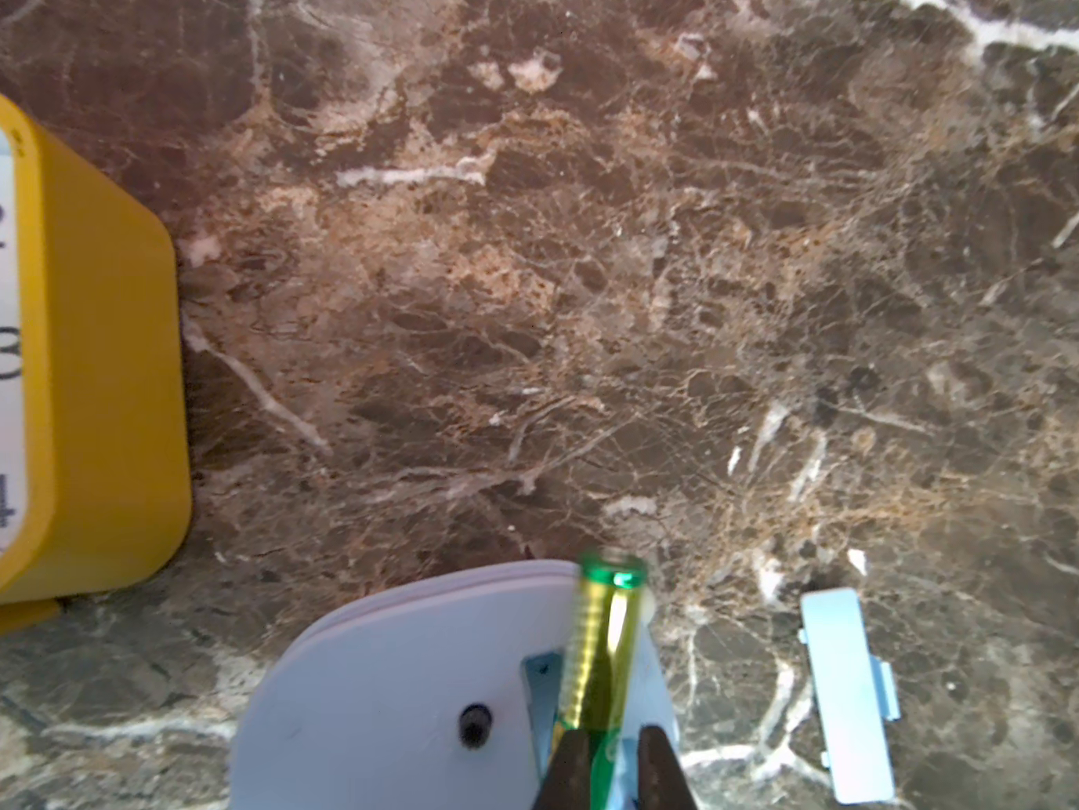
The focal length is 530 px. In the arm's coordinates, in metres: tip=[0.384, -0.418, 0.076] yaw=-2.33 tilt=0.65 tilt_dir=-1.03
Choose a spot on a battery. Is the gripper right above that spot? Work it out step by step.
Battery: at (597, 651)
Spot straight below the gripper: (604, 746)
Error right in the image ~ -0.002 m
Error up in the image ~ 0.017 m
Image right, in the arm's axes = (cos(yaw), sin(yaw)) = (cos(-2.33), sin(-2.33)) = (-0.688, -0.725)
Image up, in the arm's axes = (-sin(yaw), cos(yaw)) = (0.725, -0.688)
Move = error right * image right + error up * image up = -0.002 * (-0.688, -0.725) + 0.017 * (0.725, -0.688) = (0.014, -0.010) m
Goal = tip + move = (0.384, -0.418) + (0.014, -0.010) = (0.398, -0.428) m
Distance to move = sqrt(0.014**2 + (-0.010)**2) = 0.017 m
Lined up (within 0.02 m)? 0.017 < 0.02, so yes
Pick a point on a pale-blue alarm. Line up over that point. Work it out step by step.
Pale-blue alarm: at (374, 733)
Spot straight below the gripper: (604, 746)
Error right in the image ~ -0.044 m
Error up in the image ~ 0.001 m
Image right, in the arm's axes = (cos(yaw), sin(yaw)) = (cos(-2.33), sin(-2.33)) = (-0.688, -0.725)
Image up, in the arm's axes = (-sin(yaw), cos(yaw)) = (0.725, -0.688)
Move = error right * image right + error up * image up = -0.044 * (-0.688, -0.725) + 0.001 * (0.725, -0.688) = (0.031, 0.031) m
Goal = tip + move = (0.384, -0.418) + (0.031, 0.031) = (0.415, -0.387) m
Distance to move = sqrt(0.031**2 + 0.031**2) = 0.044 m
Lined up before the move (within 0.02 m)? 0.044 >= 0.02, so no
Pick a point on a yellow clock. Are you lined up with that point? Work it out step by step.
Yellow clock: at (106, 367)
Spot straight below the gripper: (604, 746)
Error right in the image ~ -0.105 m
Error up in the image ~ 0.071 m
Image right, in the arm's axes = (cos(yaw), sin(yaw)) = (cos(-2.33), sin(-2.33)) = (-0.688, -0.725)
Image up, in the arm's axes = (-sin(yaw), cos(yaw)) = (0.725, -0.688)
Move = error right * image right + error up * image up = -0.105 * (-0.688, -0.725) + 0.071 * (0.725, -0.688) = (0.124, 0.027) m
Goal = tip + move = (0.384, -0.418) + (0.124, 0.027) = (0.508, -0.391) m
Distance to move = sqrt(0.124**2 + 0.027**2) = 0.127 m
Lined up (within 0.02 m)? 0.127 >= 0.02, so no
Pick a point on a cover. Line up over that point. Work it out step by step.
Cover: at (848, 694)
Spot straight below the gripper: (604, 746)
Error right in the image ~ 0.082 m
Error up in the image ~ -0.006 m (as if seen from straight overhead; perspective puts the point's pixel above the landing spot)
Image right, in the arm's axes = (cos(yaw), sin(yaw)) = (cos(-2.33), sin(-2.33)) = (-0.688, -0.725)
Image up, in the arm's axes = (-sin(yaw), cos(yaw)) = (0.725, -0.688)
Move = error right * image right + error up * image up = 0.082 * (-0.688, -0.725) + (-0.006) * (0.725, -0.688) = (-0.061, -0.055) m
Goal = tip + move = (0.384, -0.418) + (-0.061, -0.055) = (0.323, -0.473) m
Distance to move = sqrt((-0.061)**2 + (-0.055)**2) = 0.082 m
Lined up before the move (within 0.02 m)? 0.082 >= 0.02, so no
